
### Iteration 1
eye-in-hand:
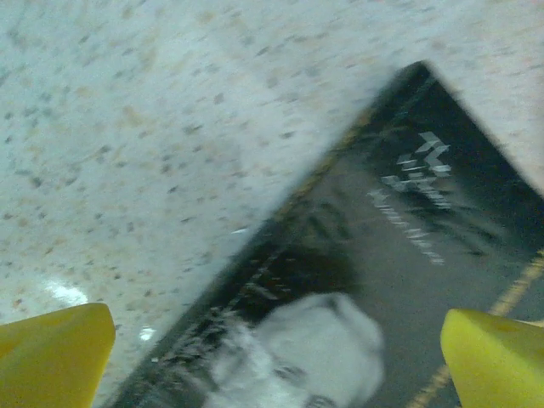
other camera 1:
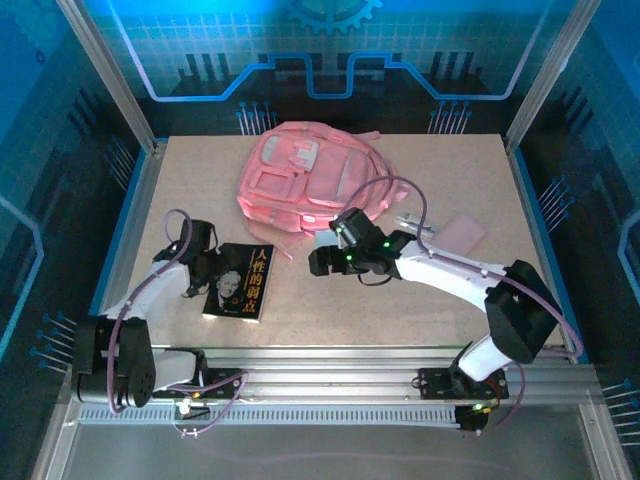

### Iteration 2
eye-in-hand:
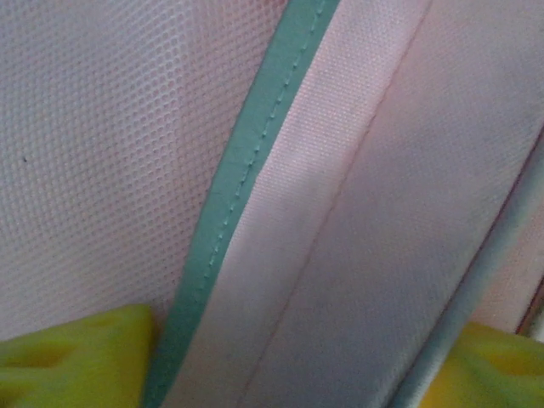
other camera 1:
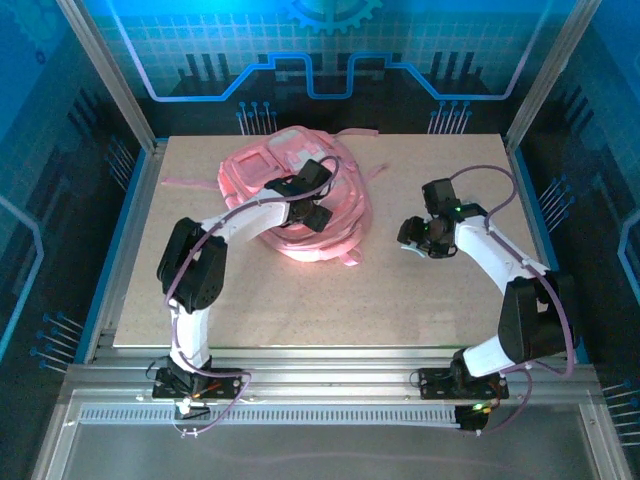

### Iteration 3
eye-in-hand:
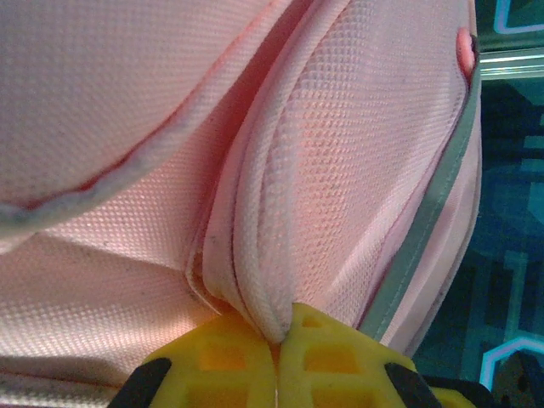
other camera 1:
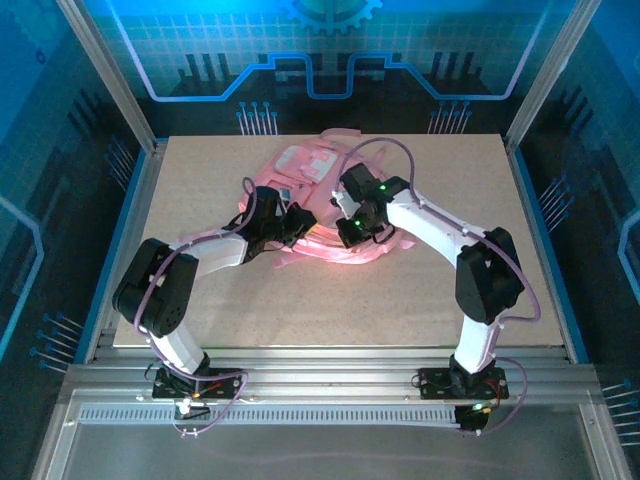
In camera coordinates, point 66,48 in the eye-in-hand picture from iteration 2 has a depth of eighty-three millimetres.
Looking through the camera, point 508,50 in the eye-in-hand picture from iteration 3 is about six hundred nine millimetres away.
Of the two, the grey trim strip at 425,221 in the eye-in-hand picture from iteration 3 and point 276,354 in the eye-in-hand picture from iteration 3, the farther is the grey trim strip at 425,221 in the eye-in-hand picture from iteration 3.
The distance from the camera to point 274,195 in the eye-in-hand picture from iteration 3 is seventy-one millimetres.
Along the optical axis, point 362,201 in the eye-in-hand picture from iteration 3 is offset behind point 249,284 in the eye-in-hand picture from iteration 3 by thirty-three millimetres.
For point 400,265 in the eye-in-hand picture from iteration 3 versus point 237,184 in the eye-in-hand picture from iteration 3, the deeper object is point 400,265 in the eye-in-hand picture from iteration 3.
